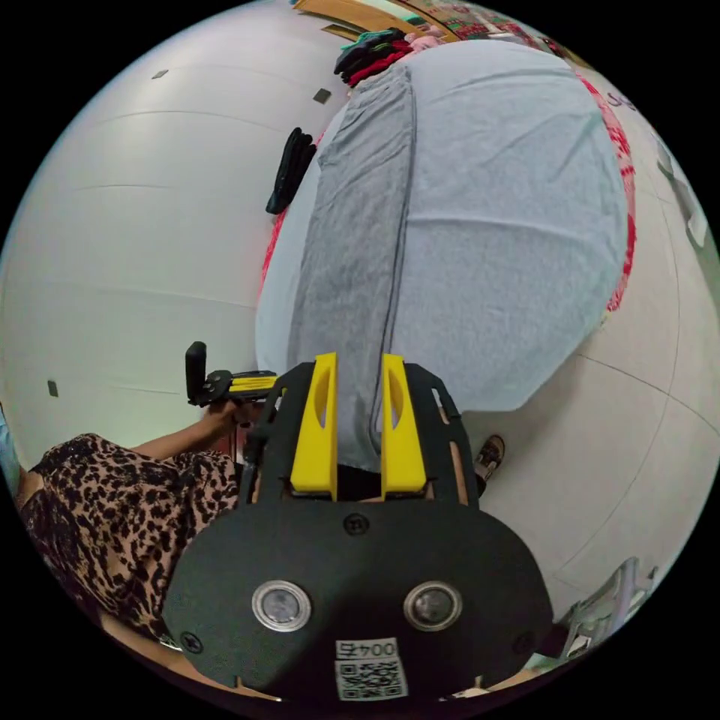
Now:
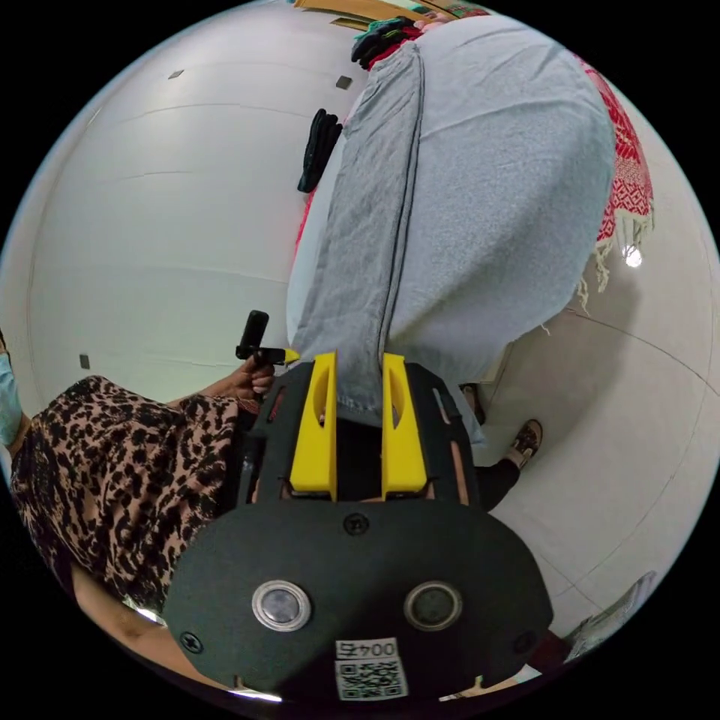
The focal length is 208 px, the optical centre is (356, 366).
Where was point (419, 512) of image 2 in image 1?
on the gripper
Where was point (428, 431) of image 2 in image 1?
on the gripper
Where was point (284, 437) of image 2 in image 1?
on the gripper
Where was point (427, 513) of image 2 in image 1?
on the gripper
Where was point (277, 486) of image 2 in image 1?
on the gripper
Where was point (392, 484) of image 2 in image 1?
on the gripper
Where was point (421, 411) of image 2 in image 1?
on the gripper
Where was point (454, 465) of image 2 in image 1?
on the gripper
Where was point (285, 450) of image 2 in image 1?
on the gripper
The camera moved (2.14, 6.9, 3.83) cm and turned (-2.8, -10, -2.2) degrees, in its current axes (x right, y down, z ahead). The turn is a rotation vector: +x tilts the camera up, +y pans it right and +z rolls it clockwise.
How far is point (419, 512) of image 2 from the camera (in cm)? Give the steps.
Match in image 1: it moves with the camera, so can't triangulate
Depth ≈ 4.6 cm
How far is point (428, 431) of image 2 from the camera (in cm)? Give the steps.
Match in image 1: it moves with the camera, so can't triangulate
Depth ≈ 7.4 cm
